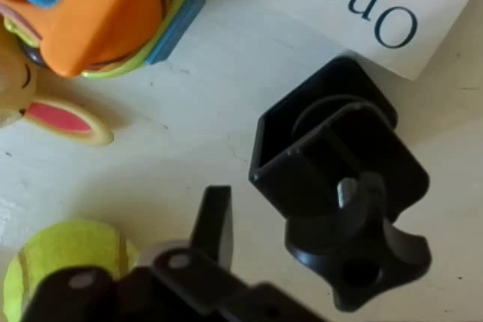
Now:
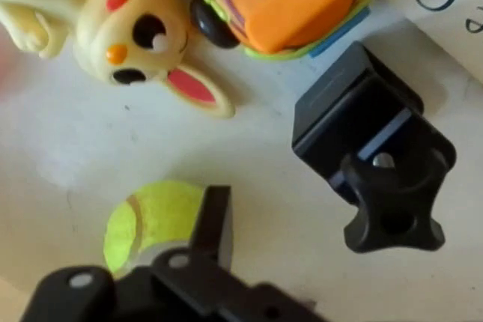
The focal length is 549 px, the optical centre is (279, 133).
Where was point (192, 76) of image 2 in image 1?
[57, 108]
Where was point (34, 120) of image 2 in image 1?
out of view
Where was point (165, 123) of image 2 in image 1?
[50, 161]
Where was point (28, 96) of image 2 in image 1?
out of view
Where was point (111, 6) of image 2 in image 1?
out of view
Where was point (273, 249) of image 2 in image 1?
hidden
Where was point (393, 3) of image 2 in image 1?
out of view
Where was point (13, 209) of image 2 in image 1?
out of view
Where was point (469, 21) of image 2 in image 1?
out of view
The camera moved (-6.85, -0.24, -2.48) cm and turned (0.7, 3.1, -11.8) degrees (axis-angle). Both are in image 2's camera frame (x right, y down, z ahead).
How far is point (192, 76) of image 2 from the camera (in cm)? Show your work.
Same point in image 1: (57, 108)
Lens distortion: small
Corrected for the turn = (57, 108) rotated by (-0.7, -3.1, 11.8) degrees = (32, 65)
Disparity in x = 32 - 192 = -160 px
Pixels from centre = 32 - 279 = -247 px
Depth = (focal length * move right - pixels from centre * move ahead) / disparity = (549 * (-6.85) - (-247) * (-2.48)) / (-160) = (-3760.65 - 612.56) / (-160) = -4373.21 / (-160) = 27.3 cm
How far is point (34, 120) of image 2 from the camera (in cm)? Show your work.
Same point in image 1: out of view, so can't triangulate
Estimated depth ~ 29.3 cm
